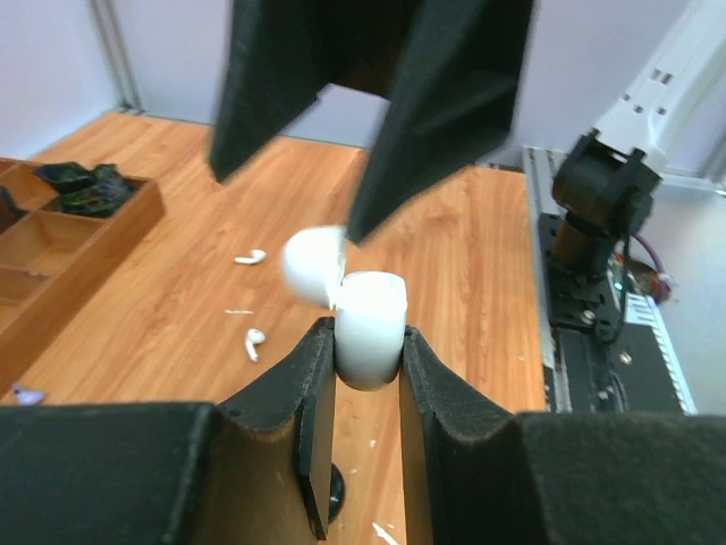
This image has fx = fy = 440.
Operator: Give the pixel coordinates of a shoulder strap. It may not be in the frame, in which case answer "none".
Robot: none
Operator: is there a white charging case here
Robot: Yes.
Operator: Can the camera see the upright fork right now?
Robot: No.
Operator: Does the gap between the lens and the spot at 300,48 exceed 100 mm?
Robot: Yes.
